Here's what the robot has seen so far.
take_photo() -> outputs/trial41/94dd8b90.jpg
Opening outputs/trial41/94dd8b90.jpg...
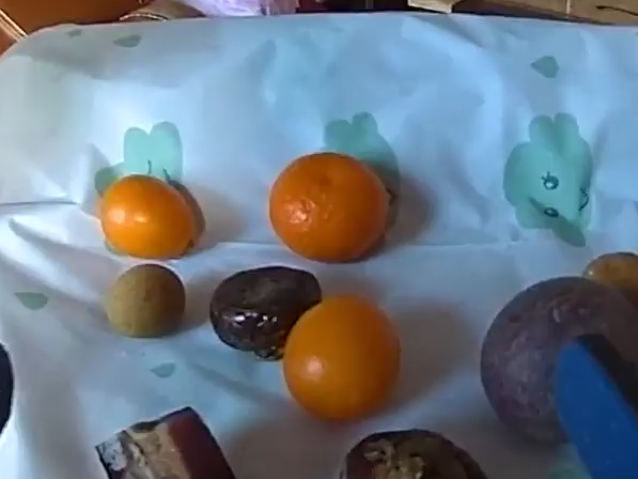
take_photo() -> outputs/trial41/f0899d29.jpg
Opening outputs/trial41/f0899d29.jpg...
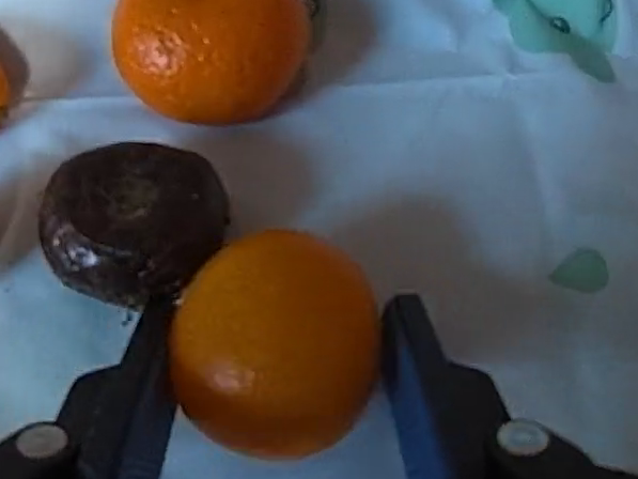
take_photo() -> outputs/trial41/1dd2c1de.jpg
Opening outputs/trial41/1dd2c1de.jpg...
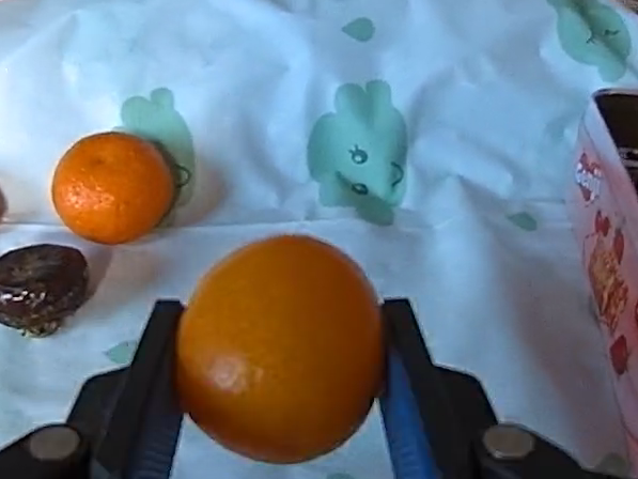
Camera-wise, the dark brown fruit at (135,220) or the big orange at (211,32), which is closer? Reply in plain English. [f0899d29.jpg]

Looks like the dark brown fruit.

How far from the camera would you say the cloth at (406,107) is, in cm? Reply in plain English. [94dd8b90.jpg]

It's about 29.9 centimetres away.

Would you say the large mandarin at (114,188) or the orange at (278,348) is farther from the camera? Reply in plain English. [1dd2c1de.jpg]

The large mandarin.

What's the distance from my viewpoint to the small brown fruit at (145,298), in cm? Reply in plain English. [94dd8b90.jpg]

Roughly 22.4 centimetres.

